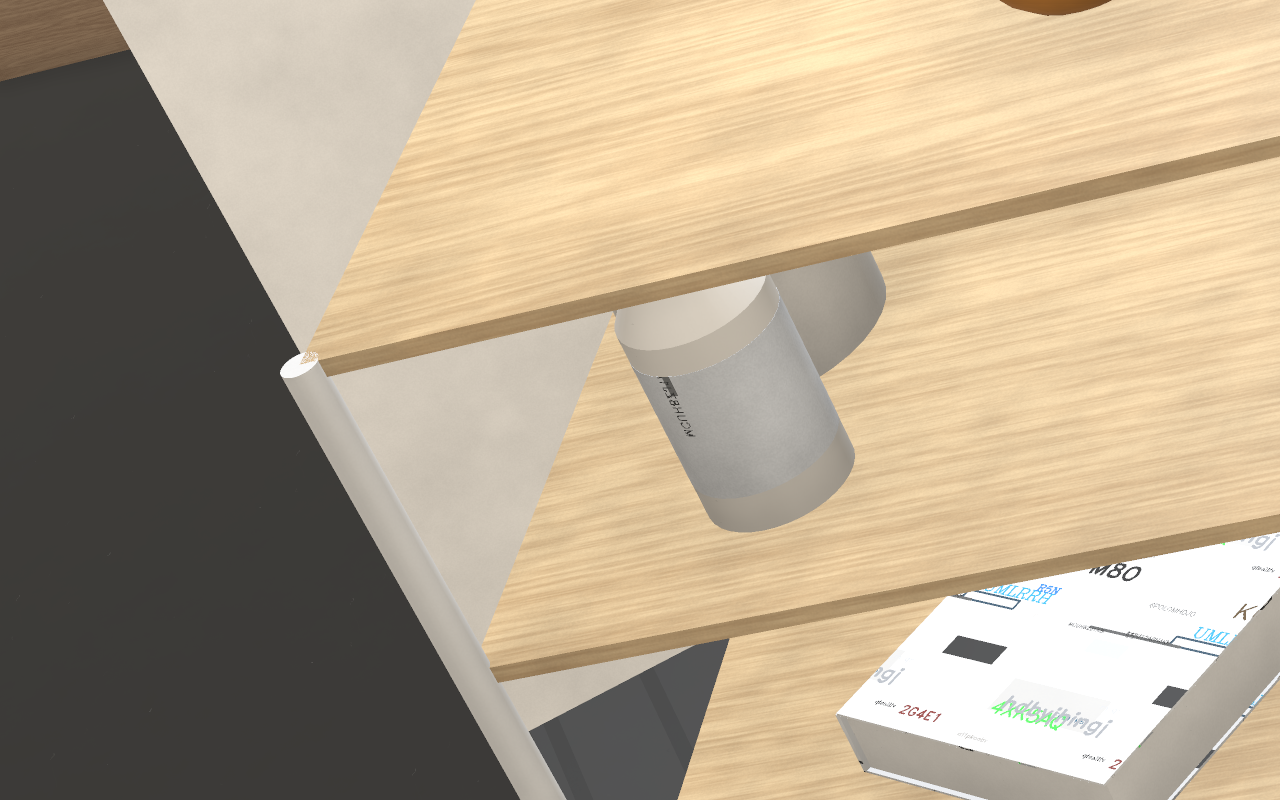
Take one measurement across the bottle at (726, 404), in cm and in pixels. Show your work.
Actual span ~ 5.4 cm
Edge pixels: (667, 434), (812, 362)
Apparent span = sqrt((812 - 667)**2 + (434 - 362)**2) = 162 px
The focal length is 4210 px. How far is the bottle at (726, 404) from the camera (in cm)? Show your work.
Depth = focal length * actual span / apparent span = 4210 * 5.4 / 162 = 140.3 cm
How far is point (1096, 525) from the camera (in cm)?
134.1
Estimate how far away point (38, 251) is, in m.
4.444
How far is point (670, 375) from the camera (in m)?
1.389
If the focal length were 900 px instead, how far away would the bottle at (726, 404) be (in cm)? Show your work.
Depth = focal length * actual span / apparent span = 900 * 5.4 / 162 = 30.0 cm
